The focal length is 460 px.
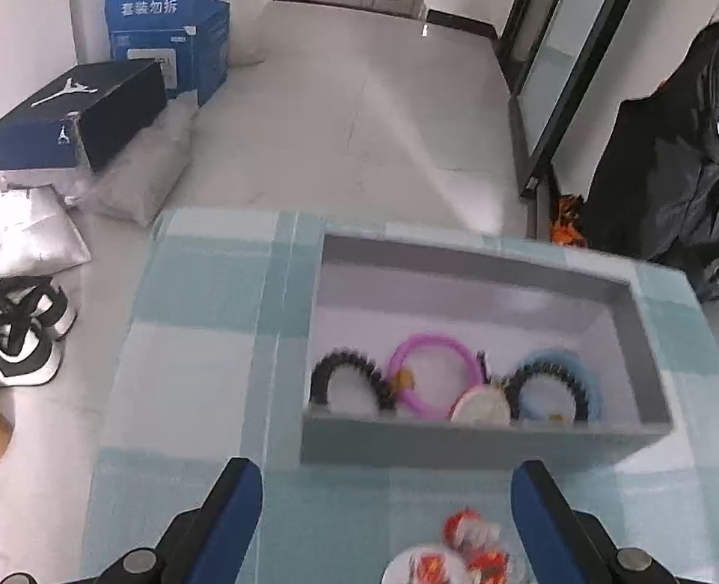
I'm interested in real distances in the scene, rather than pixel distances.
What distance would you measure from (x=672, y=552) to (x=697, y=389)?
13.3 cm

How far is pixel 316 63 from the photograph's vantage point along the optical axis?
1477 mm

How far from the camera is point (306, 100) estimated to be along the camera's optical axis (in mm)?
1284

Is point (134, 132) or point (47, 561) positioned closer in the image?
point (47, 561)

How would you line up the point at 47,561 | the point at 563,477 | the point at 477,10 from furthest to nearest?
1. the point at 477,10
2. the point at 47,561
3. the point at 563,477

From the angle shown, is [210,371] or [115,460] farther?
[210,371]

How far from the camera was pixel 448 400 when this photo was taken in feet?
0.780

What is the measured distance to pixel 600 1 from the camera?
31.97 inches

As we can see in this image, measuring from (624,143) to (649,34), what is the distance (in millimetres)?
406

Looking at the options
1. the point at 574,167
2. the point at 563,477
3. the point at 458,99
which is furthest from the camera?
the point at 458,99

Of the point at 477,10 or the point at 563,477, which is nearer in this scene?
the point at 563,477

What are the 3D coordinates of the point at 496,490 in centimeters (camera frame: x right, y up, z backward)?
(7.1, -10.1, -21.5)

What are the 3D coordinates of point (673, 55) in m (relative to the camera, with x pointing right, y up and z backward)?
(0.542, 0.449, -0.603)

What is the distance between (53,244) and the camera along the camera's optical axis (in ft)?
2.436

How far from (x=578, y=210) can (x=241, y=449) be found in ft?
2.862

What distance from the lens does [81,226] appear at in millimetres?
842

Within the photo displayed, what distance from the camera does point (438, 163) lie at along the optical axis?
3.803 ft

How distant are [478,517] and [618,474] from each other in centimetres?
10.1

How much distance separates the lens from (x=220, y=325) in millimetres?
252

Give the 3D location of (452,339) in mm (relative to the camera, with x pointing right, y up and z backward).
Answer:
(51, -26, -250)

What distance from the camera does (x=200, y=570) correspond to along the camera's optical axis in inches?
2.73

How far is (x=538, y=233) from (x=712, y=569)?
2.726ft

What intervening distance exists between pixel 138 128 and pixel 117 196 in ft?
0.584
